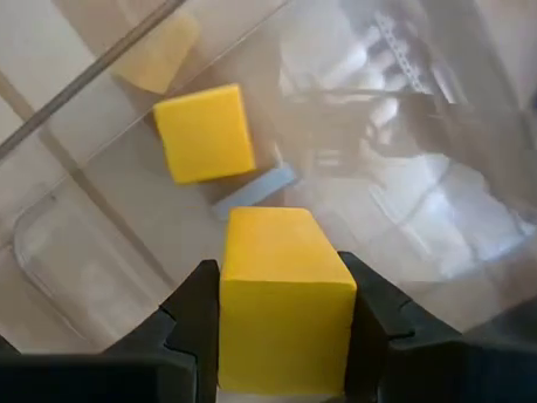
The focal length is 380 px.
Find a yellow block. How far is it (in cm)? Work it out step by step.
Pixel: (287, 293)
Opposite edges: (220, 299), (353, 303)
Span in the image = √((353 − 220)² + (303 − 299)²) = 133 px
Physical span ≈ 2.7 cm
Depth = focal length × physical span / span in the image = 380 × 2.7 / 133 = 7.7 cm
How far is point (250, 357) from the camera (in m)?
0.078
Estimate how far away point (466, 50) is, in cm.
14.5
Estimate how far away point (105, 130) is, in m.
0.161
